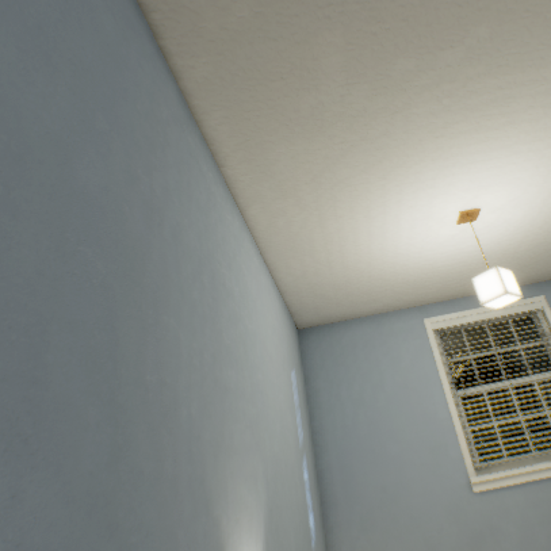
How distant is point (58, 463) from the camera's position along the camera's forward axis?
2.56ft

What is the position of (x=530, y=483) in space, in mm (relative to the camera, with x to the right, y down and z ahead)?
(2226, 1807, 3653)

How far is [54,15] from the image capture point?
983mm

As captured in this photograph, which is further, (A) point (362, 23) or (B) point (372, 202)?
(B) point (372, 202)

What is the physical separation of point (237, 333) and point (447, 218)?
181 cm

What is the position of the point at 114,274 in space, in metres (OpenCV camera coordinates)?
(-0.36, -0.01, 1.06)

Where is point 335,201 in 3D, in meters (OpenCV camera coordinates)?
(0.38, -0.48, 2.67)

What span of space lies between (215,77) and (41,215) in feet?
4.02

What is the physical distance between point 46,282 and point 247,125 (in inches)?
57.4

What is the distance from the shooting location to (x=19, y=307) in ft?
2.45

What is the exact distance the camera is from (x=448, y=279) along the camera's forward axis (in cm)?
398

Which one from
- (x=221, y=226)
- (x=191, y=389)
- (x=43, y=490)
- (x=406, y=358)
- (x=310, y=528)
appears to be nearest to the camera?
(x=43, y=490)

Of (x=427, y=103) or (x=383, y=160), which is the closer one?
(x=427, y=103)

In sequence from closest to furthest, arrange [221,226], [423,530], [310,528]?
[221,226]
[310,528]
[423,530]

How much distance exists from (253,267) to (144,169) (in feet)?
5.00

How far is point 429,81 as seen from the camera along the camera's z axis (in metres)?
1.88

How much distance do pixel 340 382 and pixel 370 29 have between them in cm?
343

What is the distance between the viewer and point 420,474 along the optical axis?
3.88 m

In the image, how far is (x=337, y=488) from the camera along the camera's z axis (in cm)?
400

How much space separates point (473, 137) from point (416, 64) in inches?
26.7

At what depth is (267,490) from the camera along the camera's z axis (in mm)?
2117

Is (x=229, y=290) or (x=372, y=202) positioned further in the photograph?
(x=372, y=202)

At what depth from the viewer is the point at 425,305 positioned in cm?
450
